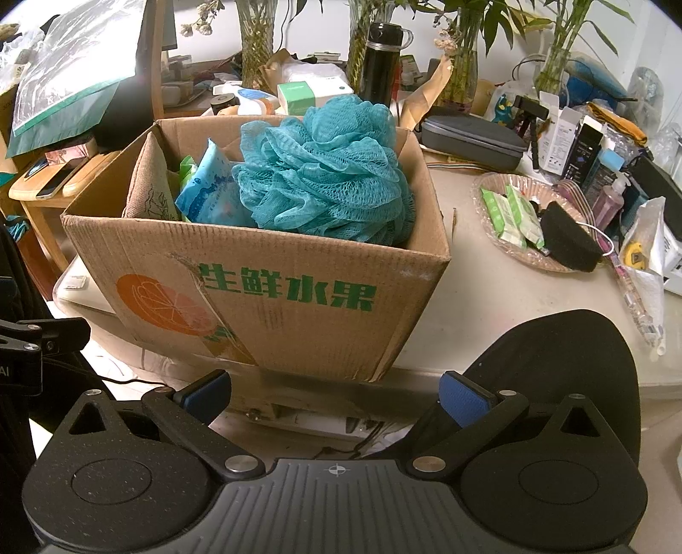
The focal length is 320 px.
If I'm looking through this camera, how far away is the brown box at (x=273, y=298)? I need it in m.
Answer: 0.198 m
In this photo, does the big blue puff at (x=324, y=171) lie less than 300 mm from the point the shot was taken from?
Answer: Yes
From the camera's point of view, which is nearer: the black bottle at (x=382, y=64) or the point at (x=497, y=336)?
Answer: The point at (x=497, y=336)
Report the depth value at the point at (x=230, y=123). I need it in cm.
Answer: 25.9 cm
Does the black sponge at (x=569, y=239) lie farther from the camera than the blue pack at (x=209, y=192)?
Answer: Yes
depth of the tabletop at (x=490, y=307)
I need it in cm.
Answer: 35.9 cm
